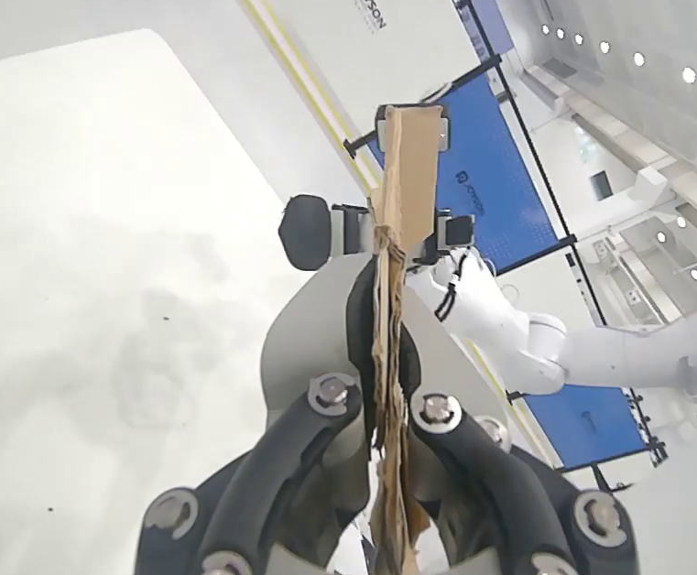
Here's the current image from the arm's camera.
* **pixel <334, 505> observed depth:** 0.3 ft
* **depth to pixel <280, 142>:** 7.7 ft
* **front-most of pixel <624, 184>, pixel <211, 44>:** pixel <211, 44>
